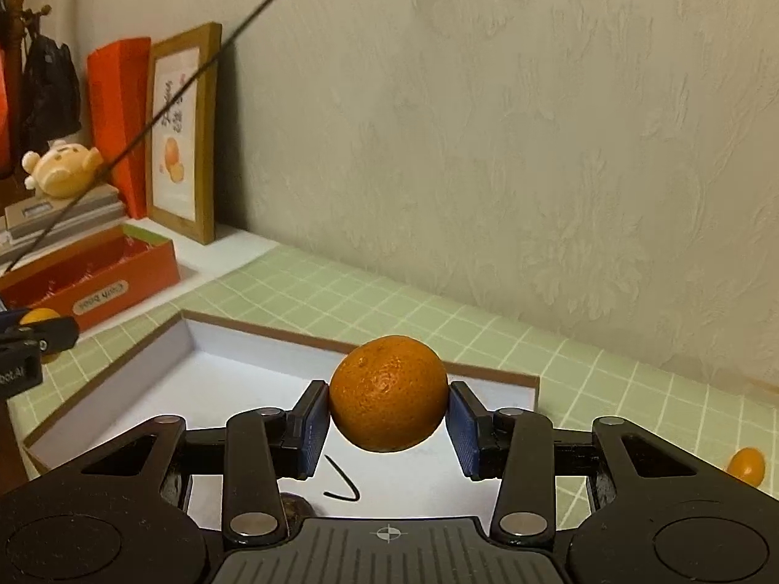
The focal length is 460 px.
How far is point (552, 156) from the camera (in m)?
0.398
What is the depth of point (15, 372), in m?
0.135
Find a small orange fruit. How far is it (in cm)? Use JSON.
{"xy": [387, 395], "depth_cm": 12.1}
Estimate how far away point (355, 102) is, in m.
0.517
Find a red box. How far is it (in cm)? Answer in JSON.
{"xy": [104, 273], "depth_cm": 46.8}
